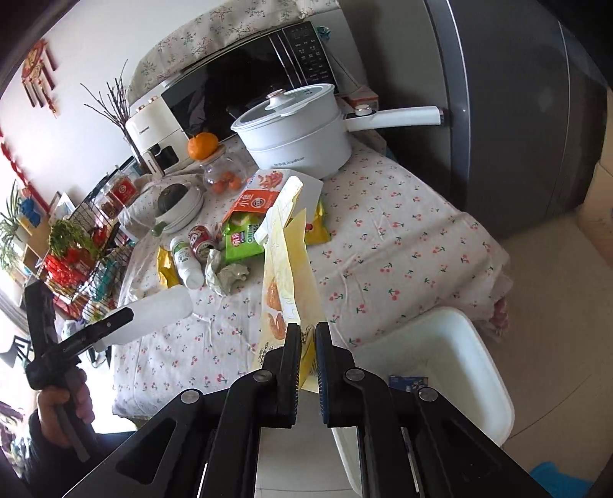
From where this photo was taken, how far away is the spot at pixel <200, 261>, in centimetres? I'd say 43.7 cm.
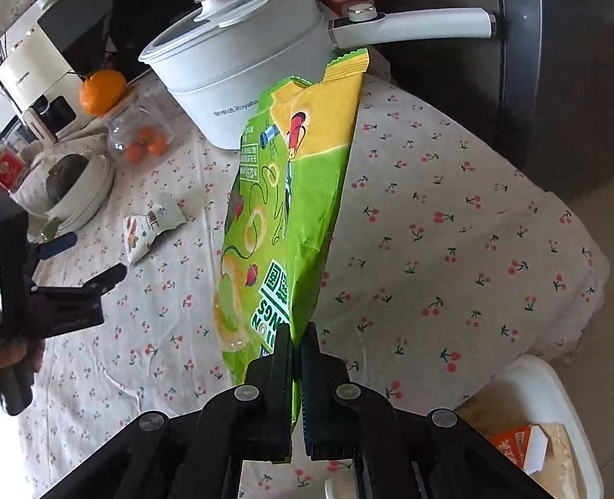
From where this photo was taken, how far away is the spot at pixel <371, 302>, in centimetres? I'd say 22.2 cm.
